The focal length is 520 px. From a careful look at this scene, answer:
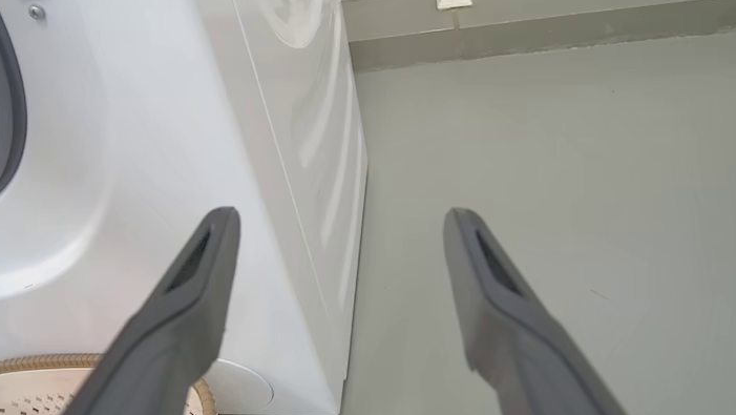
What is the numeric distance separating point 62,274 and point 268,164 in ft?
0.628

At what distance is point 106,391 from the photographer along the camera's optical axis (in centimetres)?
6.4

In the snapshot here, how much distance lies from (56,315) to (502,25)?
3.007ft

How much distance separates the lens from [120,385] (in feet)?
0.213

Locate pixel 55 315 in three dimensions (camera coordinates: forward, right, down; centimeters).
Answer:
(41.6, -26.4, 9.2)

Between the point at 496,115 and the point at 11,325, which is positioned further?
the point at 496,115

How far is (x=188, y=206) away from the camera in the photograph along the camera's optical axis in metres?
0.324

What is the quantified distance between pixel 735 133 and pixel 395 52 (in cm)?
60.2

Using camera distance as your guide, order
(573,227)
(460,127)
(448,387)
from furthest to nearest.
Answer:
(460,127), (573,227), (448,387)

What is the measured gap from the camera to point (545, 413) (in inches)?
2.71

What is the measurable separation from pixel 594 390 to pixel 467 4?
114.3cm

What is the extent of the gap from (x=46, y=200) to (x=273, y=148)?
0.172m

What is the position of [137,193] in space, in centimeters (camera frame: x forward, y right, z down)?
(31.9, -14.9, -0.8)

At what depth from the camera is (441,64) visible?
1075 millimetres

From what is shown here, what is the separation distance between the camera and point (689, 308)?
56.6 cm

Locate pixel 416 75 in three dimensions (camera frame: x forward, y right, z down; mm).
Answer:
(1058, 96, -271)

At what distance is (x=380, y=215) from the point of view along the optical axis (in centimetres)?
74.5

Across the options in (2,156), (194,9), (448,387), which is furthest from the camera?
(448,387)

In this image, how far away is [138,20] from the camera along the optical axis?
24.2cm

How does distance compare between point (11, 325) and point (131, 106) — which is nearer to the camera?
point (131, 106)

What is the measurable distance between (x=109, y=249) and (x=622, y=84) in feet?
2.827

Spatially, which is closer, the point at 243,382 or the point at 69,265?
the point at 69,265

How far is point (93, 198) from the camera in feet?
1.097
